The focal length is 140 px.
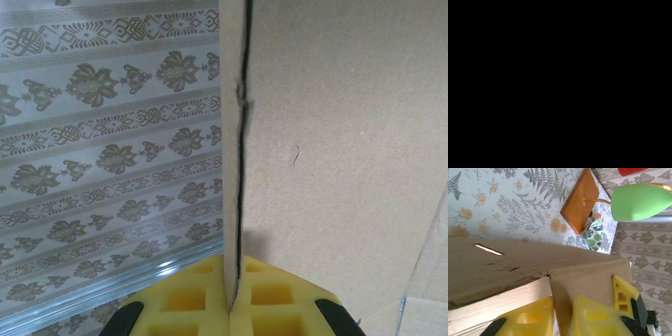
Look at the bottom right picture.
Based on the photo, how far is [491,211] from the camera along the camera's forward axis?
0.284 metres

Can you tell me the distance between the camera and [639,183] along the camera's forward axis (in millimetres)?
283

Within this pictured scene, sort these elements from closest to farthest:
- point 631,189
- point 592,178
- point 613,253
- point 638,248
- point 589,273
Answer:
point 589,273 < point 631,189 < point 592,178 < point 638,248 < point 613,253

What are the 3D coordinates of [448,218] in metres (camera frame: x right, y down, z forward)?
(-0.196, -0.059, 0.235)

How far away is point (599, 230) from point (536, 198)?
0.302 meters

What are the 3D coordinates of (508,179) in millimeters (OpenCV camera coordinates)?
(-117, -162, 300)

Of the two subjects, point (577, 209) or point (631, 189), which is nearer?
point (631, 189)

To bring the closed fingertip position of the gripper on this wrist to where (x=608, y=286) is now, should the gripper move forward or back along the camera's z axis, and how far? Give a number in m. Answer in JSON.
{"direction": "forward", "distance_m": 0.066}

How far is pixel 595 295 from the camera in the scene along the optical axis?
5.15 inches

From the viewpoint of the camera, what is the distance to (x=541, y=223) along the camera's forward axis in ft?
1.269

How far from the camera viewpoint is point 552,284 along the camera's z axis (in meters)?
0.088

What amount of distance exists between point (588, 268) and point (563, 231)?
342 millimetres

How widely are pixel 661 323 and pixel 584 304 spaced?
73.9 centimetres

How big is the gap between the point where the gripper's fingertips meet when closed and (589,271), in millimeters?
50

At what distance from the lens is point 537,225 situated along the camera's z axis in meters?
0.378

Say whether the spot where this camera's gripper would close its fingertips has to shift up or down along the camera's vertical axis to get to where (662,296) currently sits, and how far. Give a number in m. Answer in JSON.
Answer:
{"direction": "down", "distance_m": 0.172}

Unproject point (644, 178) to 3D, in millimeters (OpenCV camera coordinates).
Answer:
(319, -284, 518)

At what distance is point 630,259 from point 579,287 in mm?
746

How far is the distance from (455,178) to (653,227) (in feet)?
2.772

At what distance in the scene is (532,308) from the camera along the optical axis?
0.240ft

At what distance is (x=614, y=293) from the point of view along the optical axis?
165mm

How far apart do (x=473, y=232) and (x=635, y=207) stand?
1.097ft

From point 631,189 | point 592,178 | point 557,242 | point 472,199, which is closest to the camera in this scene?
point 472,199

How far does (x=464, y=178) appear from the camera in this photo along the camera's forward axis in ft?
0.797

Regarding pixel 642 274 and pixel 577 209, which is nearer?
pixel 577 209

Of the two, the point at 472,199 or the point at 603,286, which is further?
the point at 472,199

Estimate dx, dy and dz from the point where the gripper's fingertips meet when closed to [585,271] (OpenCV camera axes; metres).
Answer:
(0.021, -0.017, 0.034)
